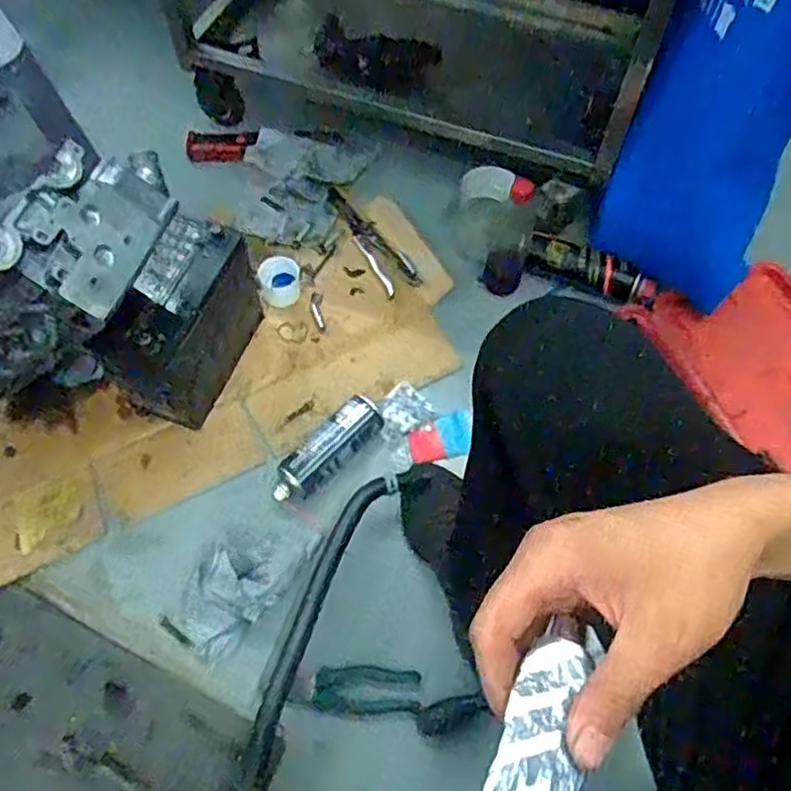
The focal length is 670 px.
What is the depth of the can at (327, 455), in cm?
95.7
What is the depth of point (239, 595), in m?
0.85
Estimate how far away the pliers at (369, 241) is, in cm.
117.1
